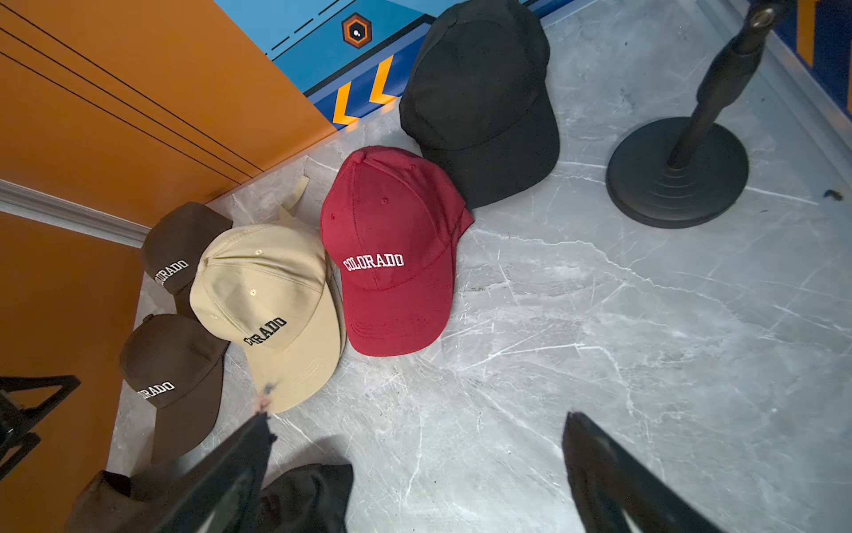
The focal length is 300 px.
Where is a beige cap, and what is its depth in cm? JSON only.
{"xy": [262, 298], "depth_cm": 40.2}
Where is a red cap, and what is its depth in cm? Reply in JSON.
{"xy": [397, 219], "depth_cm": 33.4}
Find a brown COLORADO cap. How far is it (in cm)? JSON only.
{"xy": [175, 243], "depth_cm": 55.2}
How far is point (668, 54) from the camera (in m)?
0.354
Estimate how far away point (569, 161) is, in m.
0.369
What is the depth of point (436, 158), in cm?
42.6
